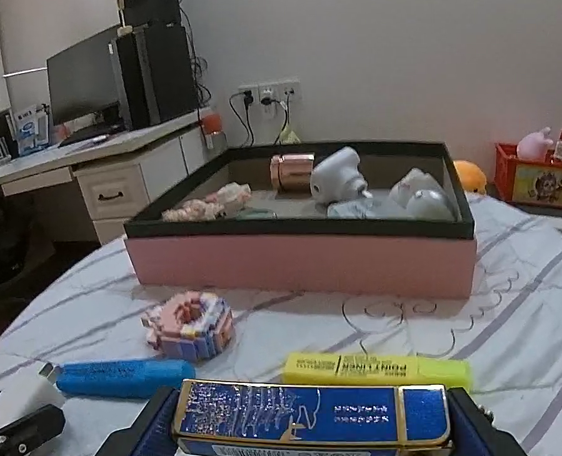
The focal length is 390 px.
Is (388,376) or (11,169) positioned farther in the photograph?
(11,169)

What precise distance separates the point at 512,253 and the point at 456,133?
115.0 cm

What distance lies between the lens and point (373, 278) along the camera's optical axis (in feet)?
0.865

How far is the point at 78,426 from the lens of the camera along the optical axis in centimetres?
18.4

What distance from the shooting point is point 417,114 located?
130.3cm

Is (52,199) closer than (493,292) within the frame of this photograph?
No

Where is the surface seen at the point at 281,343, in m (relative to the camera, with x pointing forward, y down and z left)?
(0.235, 0.072, 0.000)

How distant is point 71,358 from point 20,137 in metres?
2.298

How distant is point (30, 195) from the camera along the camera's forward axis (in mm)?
2143

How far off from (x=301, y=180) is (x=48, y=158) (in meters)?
1.291

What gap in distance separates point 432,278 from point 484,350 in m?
0.066

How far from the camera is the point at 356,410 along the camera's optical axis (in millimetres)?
92

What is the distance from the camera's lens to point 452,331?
8.58 inches

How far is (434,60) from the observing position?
3.942 ft

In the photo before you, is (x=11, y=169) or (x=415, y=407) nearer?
(x=415, y=407)

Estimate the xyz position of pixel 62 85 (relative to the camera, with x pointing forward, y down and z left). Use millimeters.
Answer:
(1535, -715, 1028)

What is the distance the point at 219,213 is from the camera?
0.399m

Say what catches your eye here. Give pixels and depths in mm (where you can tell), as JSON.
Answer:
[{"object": "black-rimmed pink tray", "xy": [304, 261], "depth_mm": 274}, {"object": "marker", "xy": [376, 368], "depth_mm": 187}, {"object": "pink block ring", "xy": [190, 327]}]
